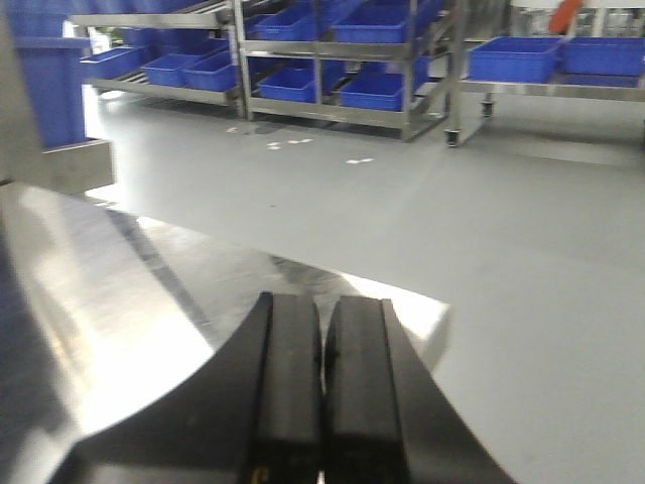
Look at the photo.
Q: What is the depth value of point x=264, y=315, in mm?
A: approximately 111 mm
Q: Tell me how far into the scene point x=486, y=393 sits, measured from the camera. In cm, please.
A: approximately 120.7 cm
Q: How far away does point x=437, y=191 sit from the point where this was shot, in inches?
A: approximately 88.5 in
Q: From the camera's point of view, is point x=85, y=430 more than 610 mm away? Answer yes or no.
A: no
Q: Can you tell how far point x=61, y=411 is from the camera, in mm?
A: approximately 288 mm
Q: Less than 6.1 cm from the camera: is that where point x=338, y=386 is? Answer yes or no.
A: no
